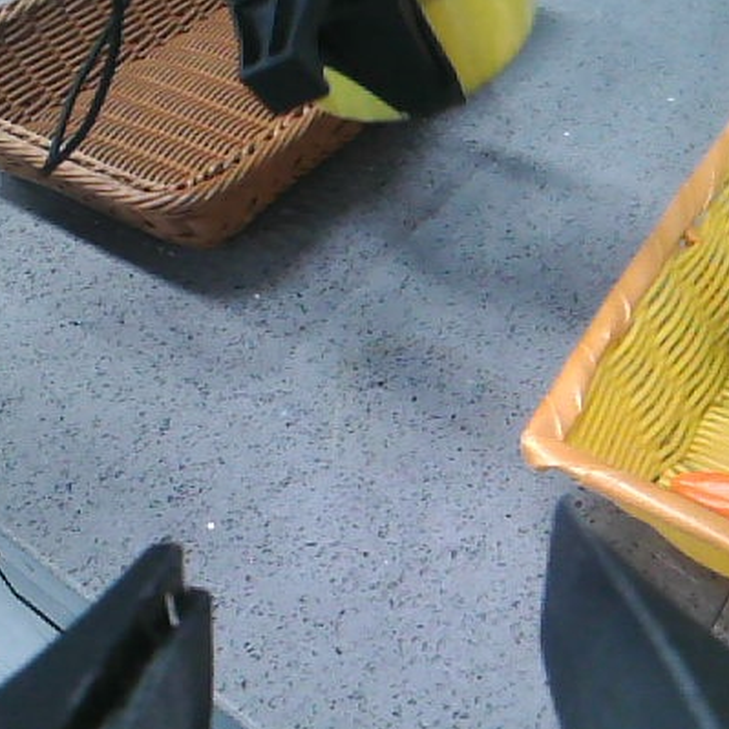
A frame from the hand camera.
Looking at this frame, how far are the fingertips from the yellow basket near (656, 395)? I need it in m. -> 0.255 metres.
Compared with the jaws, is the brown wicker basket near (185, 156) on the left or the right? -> Left.
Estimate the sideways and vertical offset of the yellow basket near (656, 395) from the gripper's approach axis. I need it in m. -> Right: 0.112 metres, then down: 0.065 metres.
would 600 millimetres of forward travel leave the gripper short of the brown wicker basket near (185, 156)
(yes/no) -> No.
